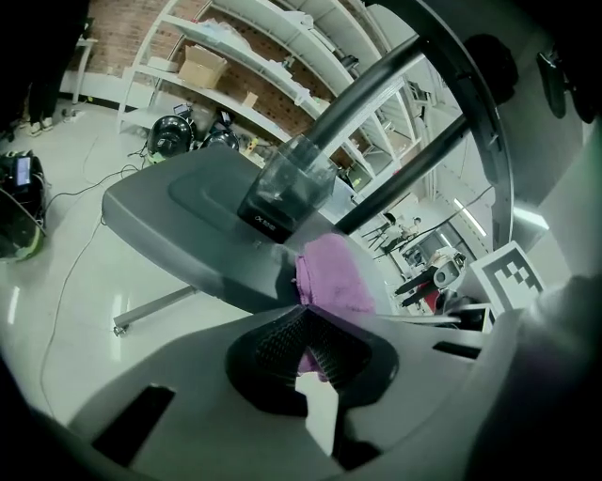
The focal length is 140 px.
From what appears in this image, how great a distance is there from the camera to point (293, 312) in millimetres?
96

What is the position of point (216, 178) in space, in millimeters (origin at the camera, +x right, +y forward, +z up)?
(-109, 158, 74)

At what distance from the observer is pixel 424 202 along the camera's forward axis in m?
4.034

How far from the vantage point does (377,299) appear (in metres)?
0.265

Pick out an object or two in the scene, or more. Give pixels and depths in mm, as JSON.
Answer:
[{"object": "dark translucent block", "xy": [282, 182], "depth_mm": 124}]

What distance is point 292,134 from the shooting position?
5.650ft

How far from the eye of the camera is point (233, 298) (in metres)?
0.109

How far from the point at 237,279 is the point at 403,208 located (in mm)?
4889

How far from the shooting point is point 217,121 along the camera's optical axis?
106.8 cm

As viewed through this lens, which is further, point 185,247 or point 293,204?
point 293,204

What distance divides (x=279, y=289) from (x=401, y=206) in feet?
16.007

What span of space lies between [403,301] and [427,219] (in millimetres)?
3589

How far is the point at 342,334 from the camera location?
0.071 meters

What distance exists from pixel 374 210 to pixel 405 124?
2.180 m

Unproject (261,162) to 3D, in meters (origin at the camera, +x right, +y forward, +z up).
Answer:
(-0.445, 1.397, 0.796)

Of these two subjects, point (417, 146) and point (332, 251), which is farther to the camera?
point (417, 146)

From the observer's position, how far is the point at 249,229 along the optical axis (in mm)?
149

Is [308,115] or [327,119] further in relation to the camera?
[308,115]
